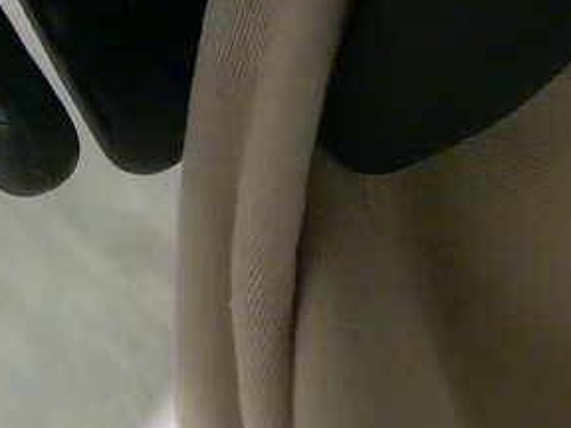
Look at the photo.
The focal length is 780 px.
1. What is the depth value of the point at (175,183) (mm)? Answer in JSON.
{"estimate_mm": 653}
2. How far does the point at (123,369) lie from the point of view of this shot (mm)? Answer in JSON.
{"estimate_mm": 628}
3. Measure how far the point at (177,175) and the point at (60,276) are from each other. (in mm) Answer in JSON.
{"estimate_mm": 127}
